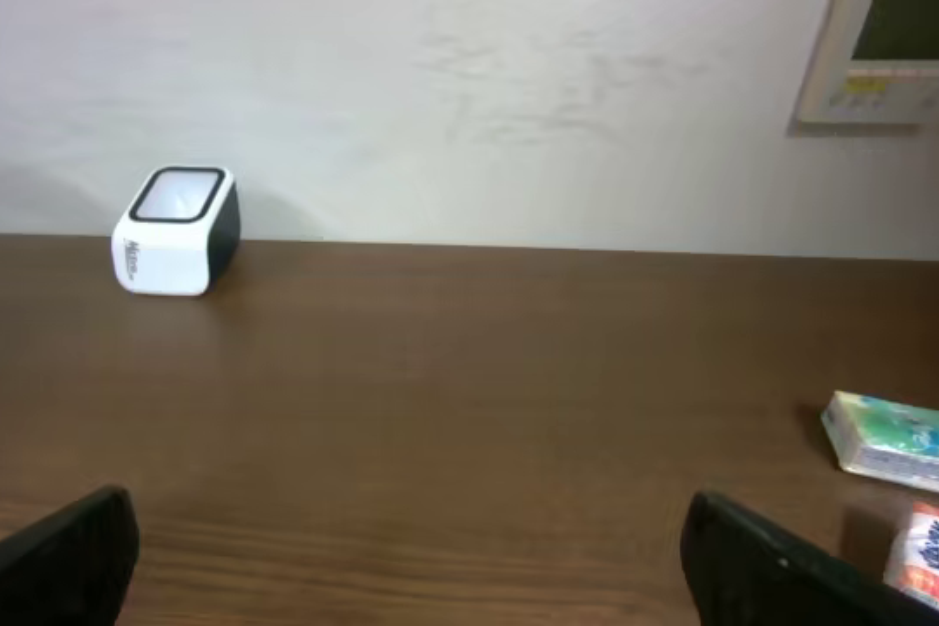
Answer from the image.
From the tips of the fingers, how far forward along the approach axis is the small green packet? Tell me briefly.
Around 18.5 centimetres forward.

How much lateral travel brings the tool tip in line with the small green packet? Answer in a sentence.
My estimate is 27.7 centimetres right.

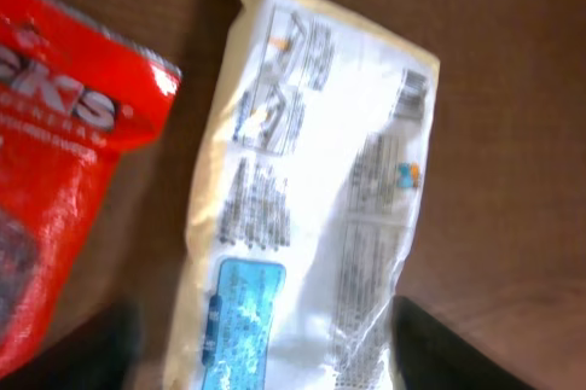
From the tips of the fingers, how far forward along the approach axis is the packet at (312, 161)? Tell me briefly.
Around 9.4 centimetres forward.

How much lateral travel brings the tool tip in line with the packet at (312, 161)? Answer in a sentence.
My estimate is 2.2 centimetres right.

